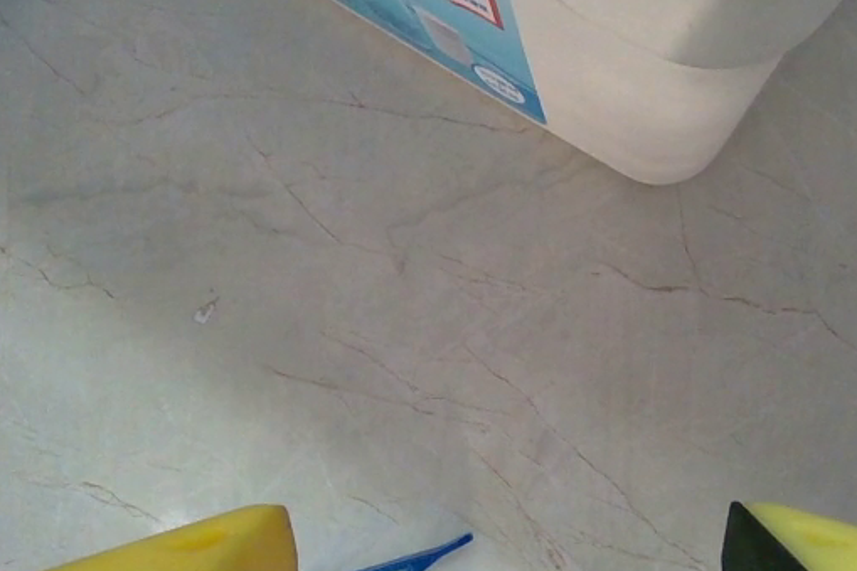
Operator: Destination is the white bin at (628, 12). Moving the blue tweezers at (411, 565) there: closer to the camera or farther from the camera?
Robot: Closer
Operator: Horizontal direction for moving the white bin at (628, 12) to the blue tweezers at (411, 565)? (left/right)
Robot: Left
Operator: In the image, should the blue tweezers at (411, 565) move up or down to reach the white bin at (628, 12)?
Robot: Up
